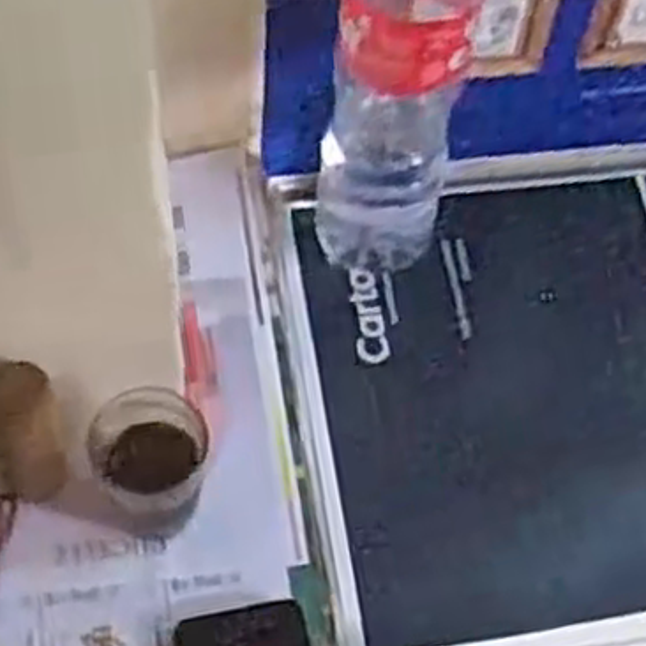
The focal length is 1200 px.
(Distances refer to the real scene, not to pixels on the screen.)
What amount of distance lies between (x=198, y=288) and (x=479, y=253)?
23.0 centimetres

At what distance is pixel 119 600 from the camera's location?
0.716 meters

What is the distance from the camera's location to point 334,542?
2.555 ft

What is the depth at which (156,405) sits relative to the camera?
0.694 metres

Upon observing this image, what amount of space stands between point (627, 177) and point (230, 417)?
40.3 centimetres

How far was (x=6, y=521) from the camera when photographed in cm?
73.1

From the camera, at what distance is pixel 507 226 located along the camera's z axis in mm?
955

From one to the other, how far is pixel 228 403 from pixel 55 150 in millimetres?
197

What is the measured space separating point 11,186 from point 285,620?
1.064ft

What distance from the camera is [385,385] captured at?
0.891m

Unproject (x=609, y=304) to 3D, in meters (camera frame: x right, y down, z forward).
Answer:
(0.215, -0.012, 0.927)

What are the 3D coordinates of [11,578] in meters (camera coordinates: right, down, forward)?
(-0.191, 0.156, 0.716)

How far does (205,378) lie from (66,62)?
22.1 centimetres

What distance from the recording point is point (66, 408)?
69.6cm

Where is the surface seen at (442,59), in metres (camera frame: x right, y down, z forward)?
(0.070, -0.156, 0.747)

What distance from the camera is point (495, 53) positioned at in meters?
0.891

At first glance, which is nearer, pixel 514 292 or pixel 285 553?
pixel 285 553

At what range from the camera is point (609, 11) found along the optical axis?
2.913 feet

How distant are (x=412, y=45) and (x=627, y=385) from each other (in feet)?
1.014

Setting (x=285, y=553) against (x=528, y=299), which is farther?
(x=528, y=299)
